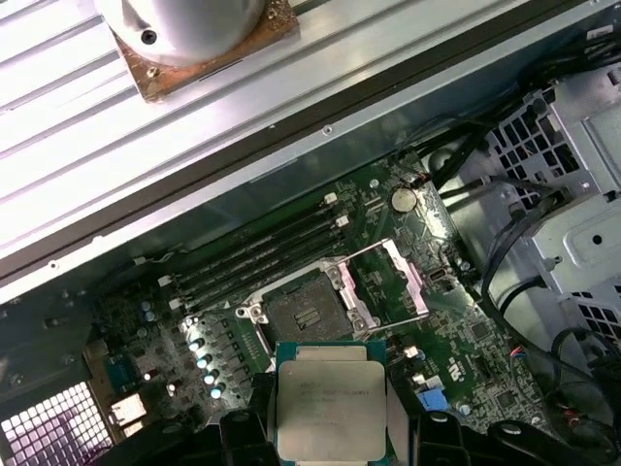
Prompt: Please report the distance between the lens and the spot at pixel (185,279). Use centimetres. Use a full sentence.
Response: The z-distance from the camera to the spot at pixel (185,279) is 31.6 centimetres.

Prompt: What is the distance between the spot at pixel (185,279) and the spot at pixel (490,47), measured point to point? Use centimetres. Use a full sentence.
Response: The spot at pixel (490,47) lies at a distance from the spot at pixel (185,279) of about 26.2 centimetres.

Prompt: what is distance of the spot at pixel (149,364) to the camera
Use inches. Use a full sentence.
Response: From the viewpoint of this photo, the spot at pixel (149,364) is 12.4 inches away.

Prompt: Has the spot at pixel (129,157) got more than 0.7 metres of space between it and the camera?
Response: No

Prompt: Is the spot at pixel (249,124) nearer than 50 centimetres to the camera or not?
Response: Yes

